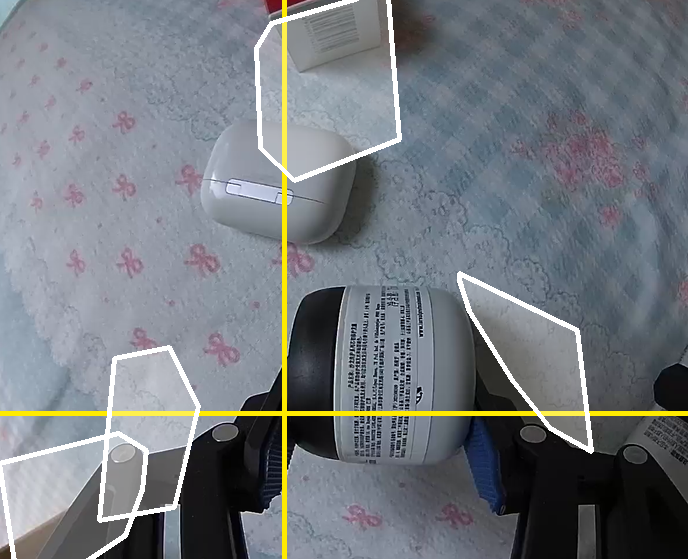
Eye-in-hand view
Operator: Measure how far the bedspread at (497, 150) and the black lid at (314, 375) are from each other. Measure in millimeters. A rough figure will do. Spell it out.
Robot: one hundred six millimetres
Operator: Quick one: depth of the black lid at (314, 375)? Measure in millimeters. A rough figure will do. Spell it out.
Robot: eighty-eight millimetres
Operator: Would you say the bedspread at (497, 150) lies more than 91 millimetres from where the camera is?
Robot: yes
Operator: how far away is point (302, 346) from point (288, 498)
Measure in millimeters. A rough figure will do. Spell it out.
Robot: eighty-seven millimetres
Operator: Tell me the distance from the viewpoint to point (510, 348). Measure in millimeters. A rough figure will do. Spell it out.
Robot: one hundred twenty-two millimetres
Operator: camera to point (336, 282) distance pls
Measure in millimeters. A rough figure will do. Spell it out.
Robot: one hundred thirty-two millimetres
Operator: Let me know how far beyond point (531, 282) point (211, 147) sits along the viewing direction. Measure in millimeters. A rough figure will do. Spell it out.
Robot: twenty millimetres
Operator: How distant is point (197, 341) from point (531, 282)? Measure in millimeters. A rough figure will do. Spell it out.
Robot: one hundred thirty-four millimetres
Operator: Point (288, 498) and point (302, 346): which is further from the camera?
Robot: point (288, 498)
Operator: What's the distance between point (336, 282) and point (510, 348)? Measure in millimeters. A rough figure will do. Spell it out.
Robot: seventy millimetres
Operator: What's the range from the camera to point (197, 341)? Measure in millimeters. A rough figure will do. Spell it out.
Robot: one hundred thirty-nine millimetres
